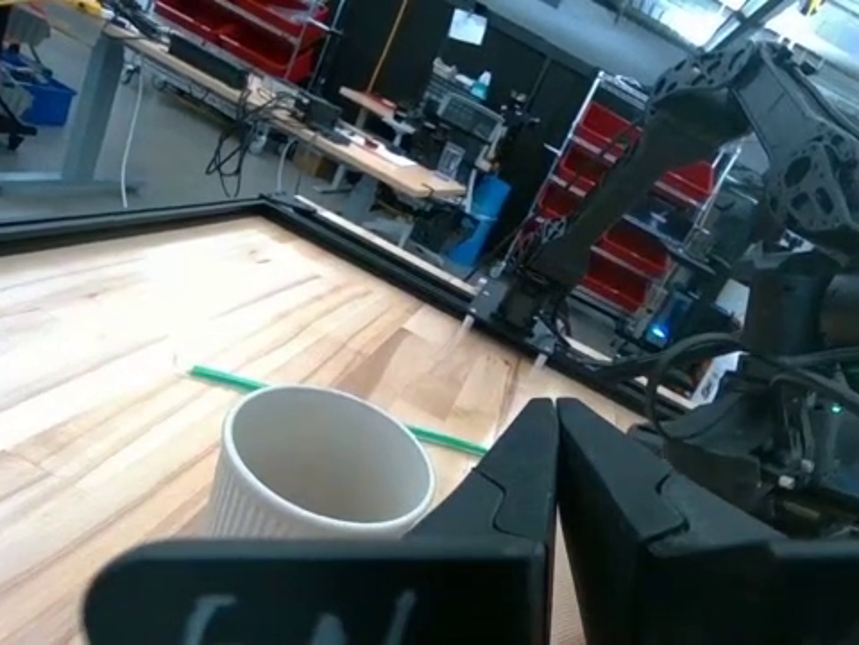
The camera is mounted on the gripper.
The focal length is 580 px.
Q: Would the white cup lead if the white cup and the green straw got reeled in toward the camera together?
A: yes
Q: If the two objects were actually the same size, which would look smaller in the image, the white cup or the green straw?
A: the green straw
